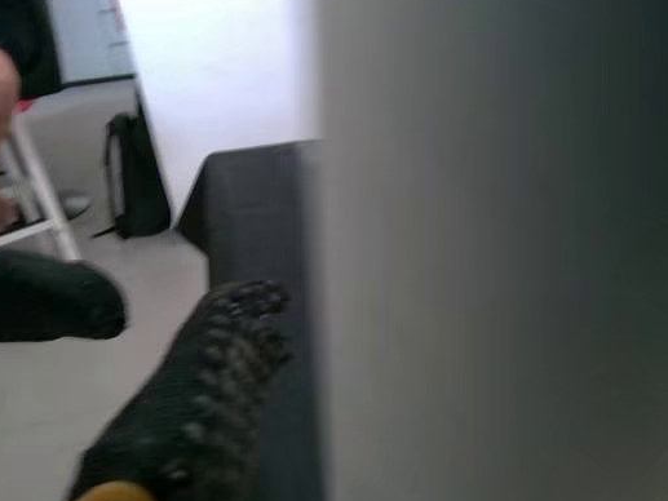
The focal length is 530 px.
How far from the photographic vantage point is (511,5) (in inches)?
4.70

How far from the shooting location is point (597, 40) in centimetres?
11.5

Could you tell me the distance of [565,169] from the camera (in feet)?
0.420

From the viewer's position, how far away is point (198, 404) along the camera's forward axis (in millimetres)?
67

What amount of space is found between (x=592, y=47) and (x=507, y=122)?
2.4 centimetres

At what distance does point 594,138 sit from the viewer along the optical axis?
0.405 ft

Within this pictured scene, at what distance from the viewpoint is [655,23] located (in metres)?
0.110

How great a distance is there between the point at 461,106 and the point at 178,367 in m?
0.099

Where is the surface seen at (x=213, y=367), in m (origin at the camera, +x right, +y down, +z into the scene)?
(-0.016, 0.016, 0.071)

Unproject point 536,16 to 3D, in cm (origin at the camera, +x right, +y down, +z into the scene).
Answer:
(4.6, -5.4, 11.8)

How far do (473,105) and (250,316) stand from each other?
3.25 inches

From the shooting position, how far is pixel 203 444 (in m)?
0.066

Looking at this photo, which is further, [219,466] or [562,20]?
[562,20]

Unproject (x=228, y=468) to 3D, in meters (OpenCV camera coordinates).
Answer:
(-0.014, 0.028, 0.067)

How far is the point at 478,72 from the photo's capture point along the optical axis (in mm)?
129

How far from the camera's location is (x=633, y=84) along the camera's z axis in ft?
0.380

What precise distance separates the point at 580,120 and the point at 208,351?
0.333ft

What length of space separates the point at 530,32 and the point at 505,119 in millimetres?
20

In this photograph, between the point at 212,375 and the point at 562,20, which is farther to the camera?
the point at 562,20
